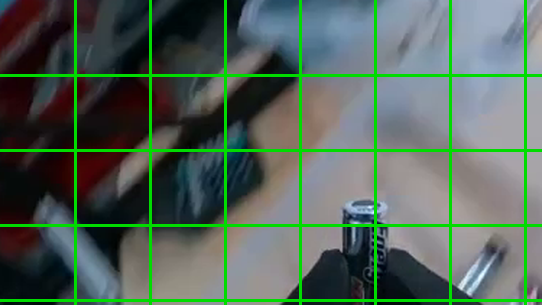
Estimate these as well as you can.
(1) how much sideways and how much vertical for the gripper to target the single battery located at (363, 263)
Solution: Left 3 mm, up 6 mm.
